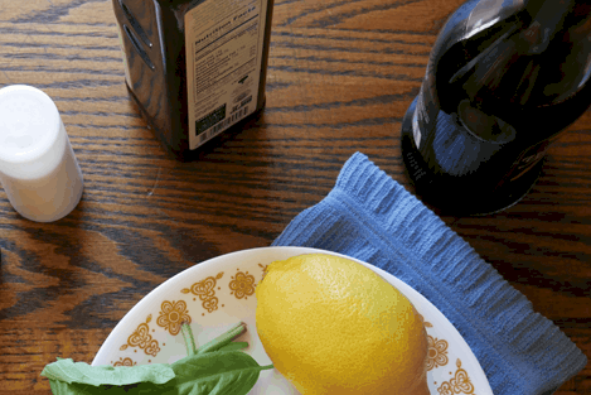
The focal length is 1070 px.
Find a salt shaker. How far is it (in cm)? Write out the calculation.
Location: (30, 152)
Opposite edges: (3, 87), (59, 218)
Size in pixels = √((59 - 3)² + (218 - 87)²) = 142 px
True size ≈ 6.9 cm
Distance = focal length × true size / size in pixels = 1070 × 6.9 / 142 = 52.0 cm
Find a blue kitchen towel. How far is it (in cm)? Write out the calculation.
Location: (445, 284)
Opposite edges: (334, 186), (558, 385)
Size in pixels = √((558 - 334)² + (385 - 186)²) = 300 px
True size ≈ 15.3 cm
Distance = focal length × true size / size in pixels = 1070 × 15.3 / 300 = 54.6 cm
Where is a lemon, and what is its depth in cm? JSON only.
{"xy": [343, 336], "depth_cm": 47.0}
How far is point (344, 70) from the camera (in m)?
0.58
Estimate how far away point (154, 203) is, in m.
0.57
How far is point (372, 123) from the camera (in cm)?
57.9
